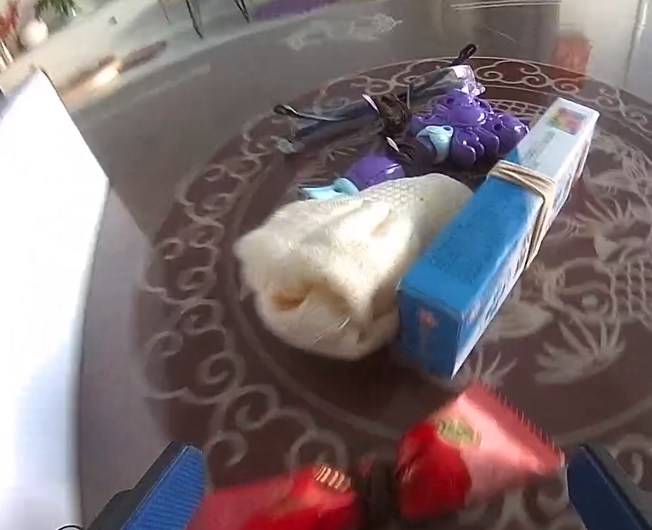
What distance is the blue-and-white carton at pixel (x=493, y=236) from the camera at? Somewhere near 12.9 cm.
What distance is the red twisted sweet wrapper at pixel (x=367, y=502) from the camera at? Somewhere near 12.1 cm.
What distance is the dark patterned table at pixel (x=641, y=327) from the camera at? Somewhere near 14.2 cm.
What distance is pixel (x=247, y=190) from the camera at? Somewhere near 24.2 cm.
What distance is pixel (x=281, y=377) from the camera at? Somewhere near 16.4 cm.
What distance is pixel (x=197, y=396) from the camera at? Somewhere near 16.6 cm.
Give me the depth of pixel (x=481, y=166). I'd say 21.7 cm.
